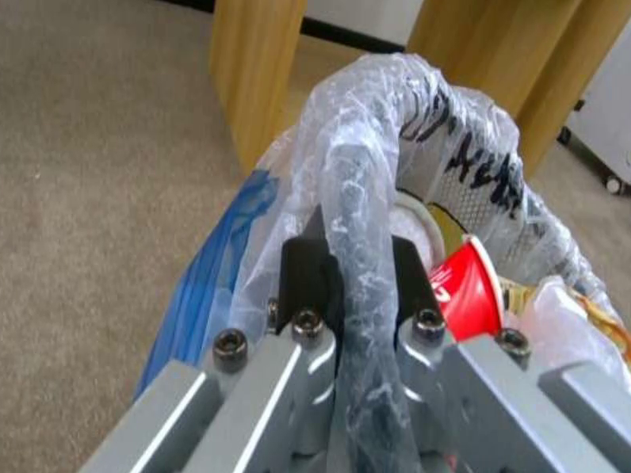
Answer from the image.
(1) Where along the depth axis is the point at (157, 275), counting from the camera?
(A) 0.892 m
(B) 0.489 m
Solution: B
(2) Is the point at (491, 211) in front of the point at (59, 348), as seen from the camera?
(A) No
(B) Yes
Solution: B
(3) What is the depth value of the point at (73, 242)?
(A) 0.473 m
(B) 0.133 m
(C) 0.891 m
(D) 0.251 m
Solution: A
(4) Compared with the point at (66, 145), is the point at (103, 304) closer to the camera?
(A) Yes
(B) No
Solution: A
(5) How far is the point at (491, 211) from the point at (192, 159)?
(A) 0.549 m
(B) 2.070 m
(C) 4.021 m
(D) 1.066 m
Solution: A
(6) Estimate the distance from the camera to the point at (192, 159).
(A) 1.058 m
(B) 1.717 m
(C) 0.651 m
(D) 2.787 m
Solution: C
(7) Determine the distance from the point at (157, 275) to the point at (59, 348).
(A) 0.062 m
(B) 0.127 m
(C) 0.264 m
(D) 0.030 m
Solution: B
